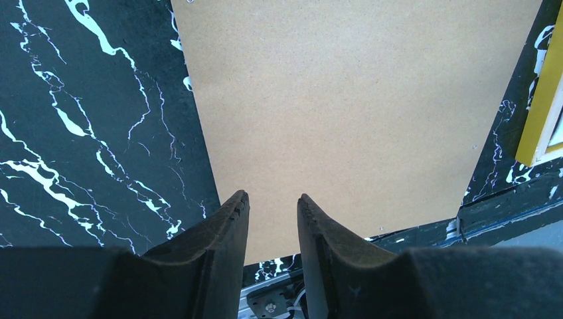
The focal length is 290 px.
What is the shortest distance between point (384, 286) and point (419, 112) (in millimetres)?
279

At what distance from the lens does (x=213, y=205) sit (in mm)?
296

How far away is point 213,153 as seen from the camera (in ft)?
0.851

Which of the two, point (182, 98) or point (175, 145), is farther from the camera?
point (175, 145)

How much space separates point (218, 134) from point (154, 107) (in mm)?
55

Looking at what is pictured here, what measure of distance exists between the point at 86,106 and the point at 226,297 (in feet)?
0.661

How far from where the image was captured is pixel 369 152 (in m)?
0.296

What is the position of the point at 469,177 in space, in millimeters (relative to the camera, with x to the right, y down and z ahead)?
(240, 19, 352)

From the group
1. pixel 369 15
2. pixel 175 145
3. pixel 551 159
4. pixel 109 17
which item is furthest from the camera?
pixel 551 159

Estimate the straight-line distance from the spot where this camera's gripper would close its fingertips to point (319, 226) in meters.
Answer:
0.056

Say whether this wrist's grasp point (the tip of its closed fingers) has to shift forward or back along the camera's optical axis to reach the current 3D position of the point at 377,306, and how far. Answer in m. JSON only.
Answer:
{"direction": "back", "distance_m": 0.106}

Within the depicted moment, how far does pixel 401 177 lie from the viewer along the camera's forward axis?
326 mm

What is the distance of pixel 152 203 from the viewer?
0.279 m

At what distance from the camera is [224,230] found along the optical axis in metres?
0.091

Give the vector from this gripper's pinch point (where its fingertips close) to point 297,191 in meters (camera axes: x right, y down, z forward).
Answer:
(0.025, 0.013, 0.156)

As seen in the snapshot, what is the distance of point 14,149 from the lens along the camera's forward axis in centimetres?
22.3

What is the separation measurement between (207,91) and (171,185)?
101 mm

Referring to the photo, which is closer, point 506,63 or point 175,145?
point 175,145

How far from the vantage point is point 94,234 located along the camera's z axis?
0.285m

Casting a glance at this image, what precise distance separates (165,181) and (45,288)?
251 mm

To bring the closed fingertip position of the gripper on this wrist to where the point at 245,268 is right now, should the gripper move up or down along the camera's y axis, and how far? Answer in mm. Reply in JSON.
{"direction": "down", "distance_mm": 116}

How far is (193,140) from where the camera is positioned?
0.251 m

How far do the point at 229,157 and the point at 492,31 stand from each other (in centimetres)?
25.9

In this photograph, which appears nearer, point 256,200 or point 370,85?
point 370,85

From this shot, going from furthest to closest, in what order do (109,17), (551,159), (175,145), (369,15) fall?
(551,159) > (175,145) > (369,15) > (109,17)

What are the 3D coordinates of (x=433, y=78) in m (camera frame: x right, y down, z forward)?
(0.146, -0.077, 0.264)

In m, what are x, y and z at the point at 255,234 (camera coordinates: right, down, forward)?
(-0.023, 0.083, 0.328)
